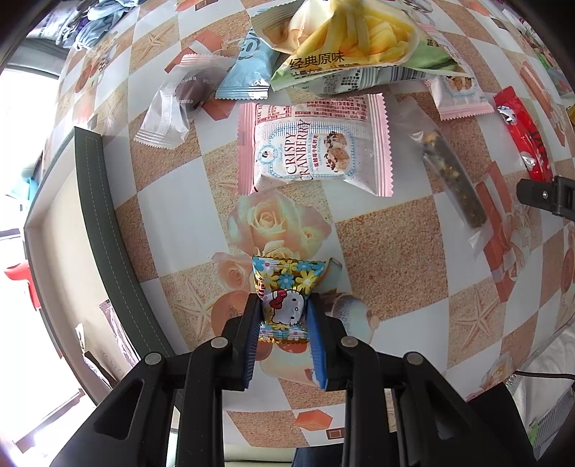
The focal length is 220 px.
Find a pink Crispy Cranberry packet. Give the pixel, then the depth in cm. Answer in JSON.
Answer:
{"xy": [313, 147], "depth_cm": 9.4}

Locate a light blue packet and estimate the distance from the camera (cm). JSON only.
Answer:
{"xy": [248, 68], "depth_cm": 9.9}

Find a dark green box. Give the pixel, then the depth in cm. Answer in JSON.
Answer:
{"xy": [104, 230], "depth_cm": 12.5}

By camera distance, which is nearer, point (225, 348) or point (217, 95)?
point (225, 348)

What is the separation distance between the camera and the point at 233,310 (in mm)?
131

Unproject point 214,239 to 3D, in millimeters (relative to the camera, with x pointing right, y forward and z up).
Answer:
(-40, 126, 3)

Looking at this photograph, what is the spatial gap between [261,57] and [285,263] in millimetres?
119

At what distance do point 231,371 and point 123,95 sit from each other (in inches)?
8.68

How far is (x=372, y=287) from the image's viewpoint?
0.380 feet

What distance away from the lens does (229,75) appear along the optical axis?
0.104 m

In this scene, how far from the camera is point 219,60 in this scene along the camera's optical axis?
10.4 cm

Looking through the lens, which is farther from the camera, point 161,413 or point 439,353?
point 439,353

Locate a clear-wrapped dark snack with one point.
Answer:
[176, 104]

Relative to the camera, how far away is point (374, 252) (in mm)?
113

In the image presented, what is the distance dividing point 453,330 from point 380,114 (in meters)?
0.144

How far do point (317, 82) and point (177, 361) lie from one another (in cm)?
13.3

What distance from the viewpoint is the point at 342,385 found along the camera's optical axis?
0.216ft

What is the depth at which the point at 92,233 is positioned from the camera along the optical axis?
11.4 centimetres

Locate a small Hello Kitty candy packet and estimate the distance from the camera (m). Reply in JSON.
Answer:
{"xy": [286, 295], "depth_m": 0.110}

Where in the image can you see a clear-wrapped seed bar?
(453, 180)

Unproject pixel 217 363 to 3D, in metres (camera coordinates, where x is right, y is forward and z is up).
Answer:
(-0.023, 0.069, -0.042)

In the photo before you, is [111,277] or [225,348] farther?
[111,277]

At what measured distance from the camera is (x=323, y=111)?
3.65 inches
